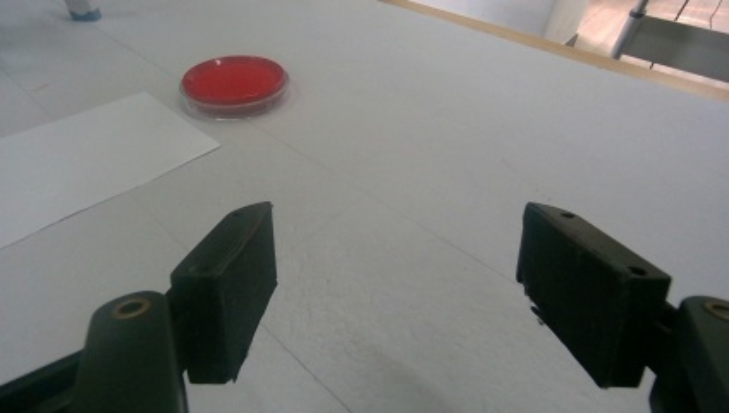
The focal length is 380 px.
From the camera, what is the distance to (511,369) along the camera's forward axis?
0.14 meters

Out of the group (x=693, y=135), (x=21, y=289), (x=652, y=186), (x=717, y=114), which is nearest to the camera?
(x=21, y=289)

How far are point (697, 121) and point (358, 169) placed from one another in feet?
0.90

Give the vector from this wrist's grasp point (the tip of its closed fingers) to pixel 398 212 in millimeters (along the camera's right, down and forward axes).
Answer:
(10, -3, 92)

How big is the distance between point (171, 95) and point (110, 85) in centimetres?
5.5

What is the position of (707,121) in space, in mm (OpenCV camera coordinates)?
(269, -66, 291)

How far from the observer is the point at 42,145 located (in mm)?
235

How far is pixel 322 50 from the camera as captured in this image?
36.0cm

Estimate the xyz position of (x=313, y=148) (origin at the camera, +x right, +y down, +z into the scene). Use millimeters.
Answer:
(-33, -37, 244)

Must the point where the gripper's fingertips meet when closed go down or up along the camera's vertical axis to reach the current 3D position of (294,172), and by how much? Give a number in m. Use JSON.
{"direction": "up", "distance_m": 0.026}

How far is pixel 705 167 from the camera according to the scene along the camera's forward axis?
0.25 metres

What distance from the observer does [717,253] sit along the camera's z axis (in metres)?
0.19

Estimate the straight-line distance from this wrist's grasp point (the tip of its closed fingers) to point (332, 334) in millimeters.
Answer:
65

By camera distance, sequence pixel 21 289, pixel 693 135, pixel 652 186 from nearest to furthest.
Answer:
1. pixel 21 289
2. pixel 652 186
3. pixel 693 135

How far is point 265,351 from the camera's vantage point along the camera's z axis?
0.15 metres

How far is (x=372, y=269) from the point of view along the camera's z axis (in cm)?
17.7

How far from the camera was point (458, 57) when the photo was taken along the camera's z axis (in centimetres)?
36.1

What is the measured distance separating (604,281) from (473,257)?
0.12 m

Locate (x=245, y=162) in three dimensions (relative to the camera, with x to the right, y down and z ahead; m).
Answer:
(-0.074, -0.027, 0.231)

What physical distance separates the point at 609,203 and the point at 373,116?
0.533 feet

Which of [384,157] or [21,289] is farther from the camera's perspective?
[384,157]

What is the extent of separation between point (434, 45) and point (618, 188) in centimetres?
23.1

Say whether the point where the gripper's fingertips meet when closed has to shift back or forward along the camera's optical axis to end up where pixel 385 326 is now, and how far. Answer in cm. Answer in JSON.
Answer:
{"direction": "forward", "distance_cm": 4.4}

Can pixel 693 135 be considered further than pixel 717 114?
No

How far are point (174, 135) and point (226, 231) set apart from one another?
7.92 inches

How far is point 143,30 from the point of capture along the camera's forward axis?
1.247 ft

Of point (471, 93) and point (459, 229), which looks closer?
point (459, 229)
